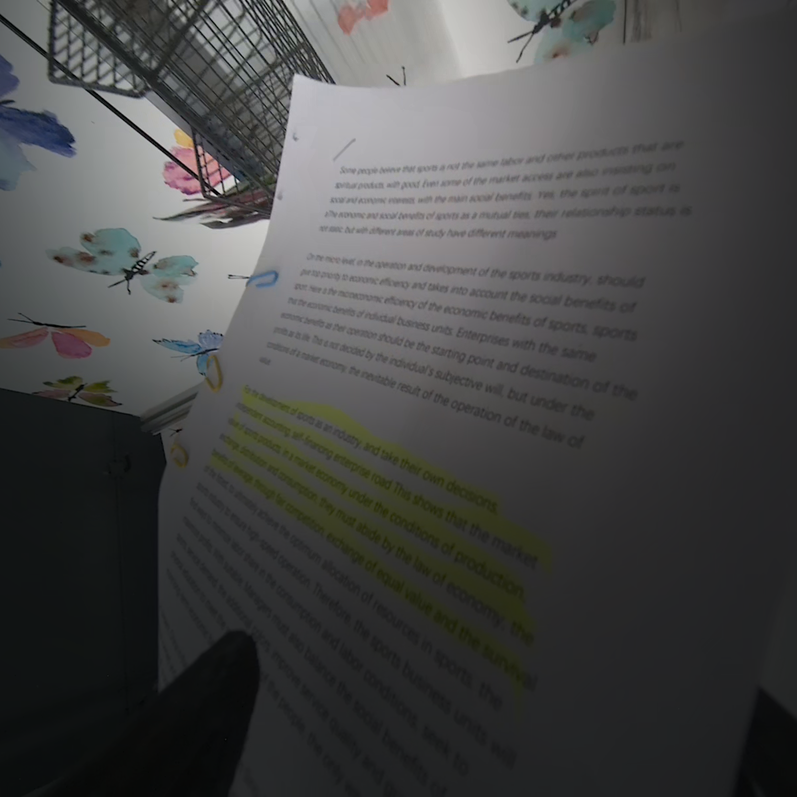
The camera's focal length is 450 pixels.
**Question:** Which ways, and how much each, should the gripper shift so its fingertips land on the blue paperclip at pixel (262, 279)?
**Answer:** 8.0 centimetres to the left, 4.5 centimetres up and 12.5 centimetres forward.

